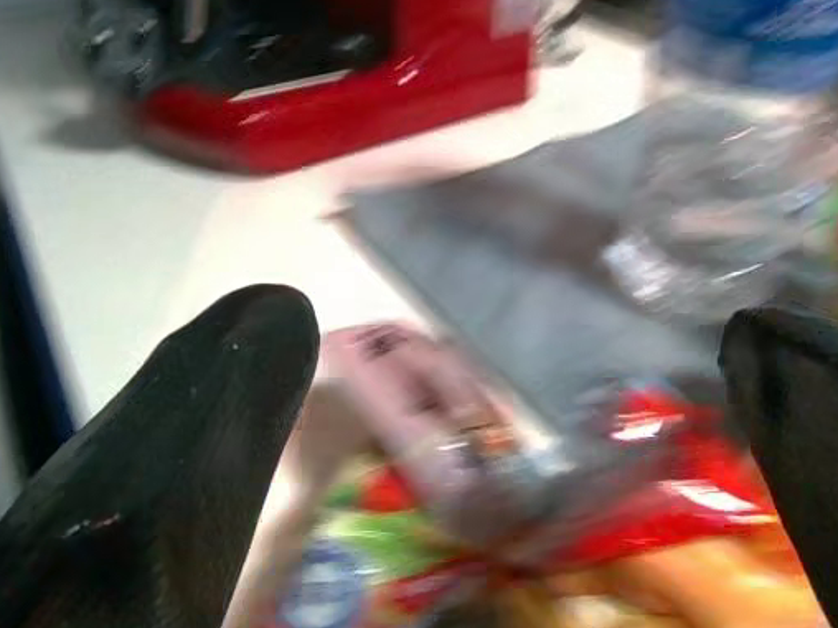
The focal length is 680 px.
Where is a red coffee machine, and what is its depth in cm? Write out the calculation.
Pixel: (334, 68)
Opposite edges: (84, 10), (535, 10)
Size in pixels = 535 − 84 = 451 px
Physical size ≈ 24.7 cm
Distance from the camera = focal length × physical size ÷ size in pixels = 680 × 24.7 ÷ 451 = 37.2 cm
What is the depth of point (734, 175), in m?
0.227
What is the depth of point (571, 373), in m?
0.257
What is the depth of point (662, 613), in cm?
14.2
